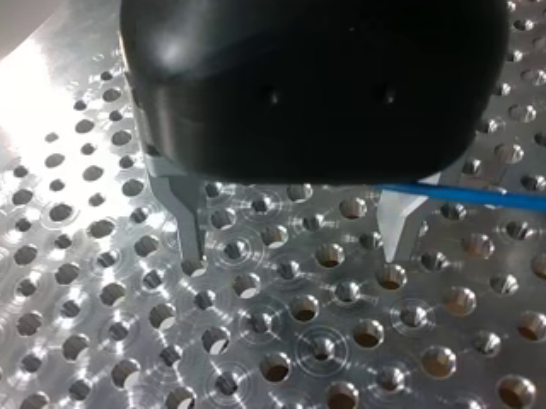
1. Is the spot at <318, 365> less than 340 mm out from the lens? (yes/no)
yes
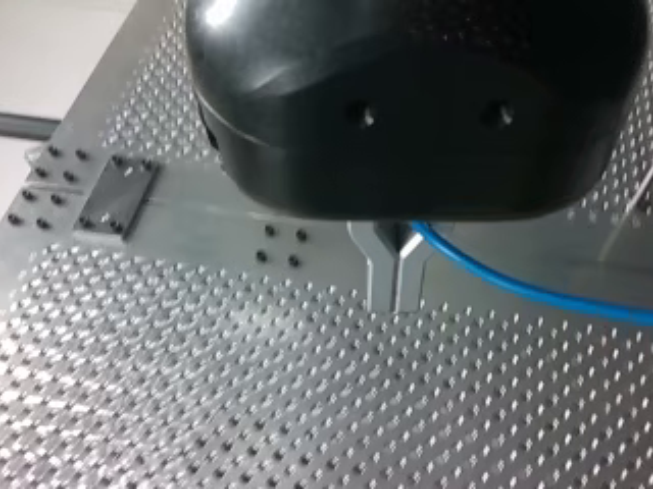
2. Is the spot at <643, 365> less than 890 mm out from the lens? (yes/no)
yes
